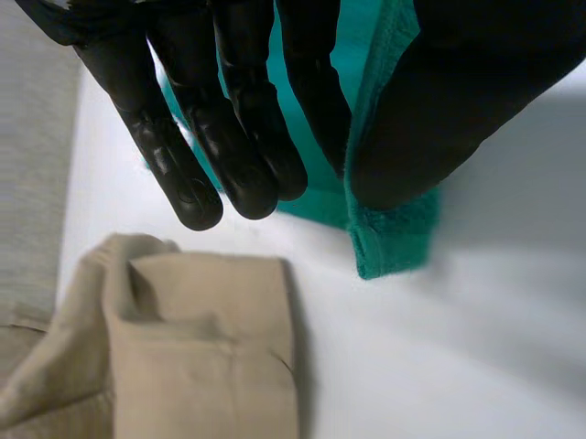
| estimated 3D distance, the point at (512, 402) to the point at (81, 77) | 796 millimeters |
| the point at (512, 402) z-depth | 150 millimeters |
| the point at (261, 232) z-depth | 259 millimeters |
| the point at (572, 120) camera range | 145 millimeters |
